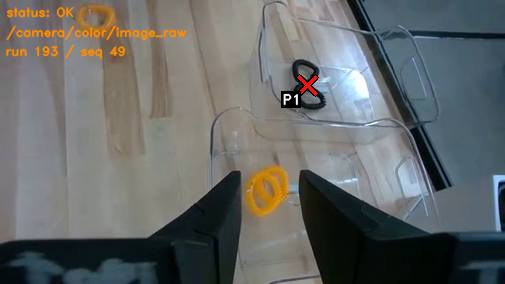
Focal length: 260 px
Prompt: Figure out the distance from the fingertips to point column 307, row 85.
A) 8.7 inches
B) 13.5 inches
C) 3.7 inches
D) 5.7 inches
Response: B) 13.5 inches

